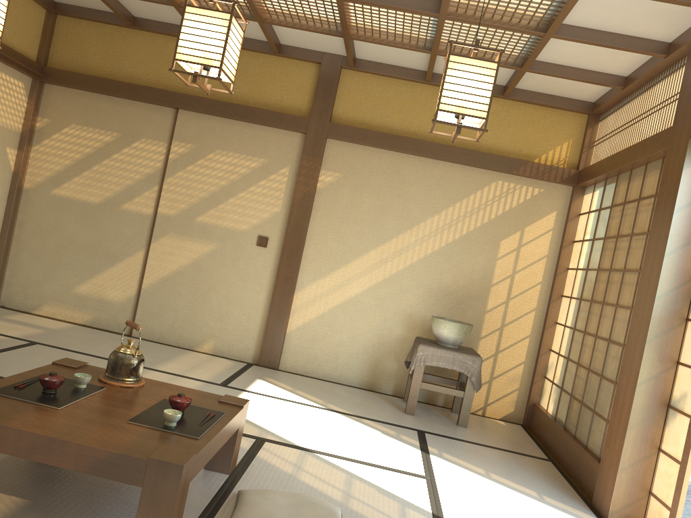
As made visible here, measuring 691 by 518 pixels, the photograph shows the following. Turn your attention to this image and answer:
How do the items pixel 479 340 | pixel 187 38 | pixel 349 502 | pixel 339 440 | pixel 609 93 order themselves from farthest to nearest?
pixel 479 340, pixel 609 93, pixel 339 440, pixel 349 502, pixel 187 38

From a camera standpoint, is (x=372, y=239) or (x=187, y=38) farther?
(x=372, y=239)

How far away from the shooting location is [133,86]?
5699 millimetres

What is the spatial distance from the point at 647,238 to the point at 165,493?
3.28m

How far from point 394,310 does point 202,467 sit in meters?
3.41

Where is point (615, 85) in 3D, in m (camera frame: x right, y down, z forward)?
(2.10, -1.36, 4.67)

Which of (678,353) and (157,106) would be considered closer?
(678,353)

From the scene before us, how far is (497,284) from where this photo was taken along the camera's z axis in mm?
5519

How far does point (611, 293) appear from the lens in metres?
4.28

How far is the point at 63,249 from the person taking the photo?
5838mm

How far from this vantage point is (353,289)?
5609 mm

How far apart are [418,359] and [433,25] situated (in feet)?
8.56

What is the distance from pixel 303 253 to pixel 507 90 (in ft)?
7.72

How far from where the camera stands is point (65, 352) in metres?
4.61

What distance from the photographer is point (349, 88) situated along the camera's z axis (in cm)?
563

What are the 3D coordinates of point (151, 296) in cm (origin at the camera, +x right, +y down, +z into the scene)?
(-186, 36, 575)

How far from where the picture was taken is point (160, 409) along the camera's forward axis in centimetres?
262

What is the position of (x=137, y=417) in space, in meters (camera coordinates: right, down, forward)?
(-0.86, 0.65, 2.46)

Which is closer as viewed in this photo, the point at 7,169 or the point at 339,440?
the point at 339,440

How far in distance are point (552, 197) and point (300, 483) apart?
12.0 ft

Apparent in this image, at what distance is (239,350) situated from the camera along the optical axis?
5.69m

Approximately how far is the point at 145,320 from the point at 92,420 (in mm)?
3533

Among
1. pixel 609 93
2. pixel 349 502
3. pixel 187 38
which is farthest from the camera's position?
pixel 609 93
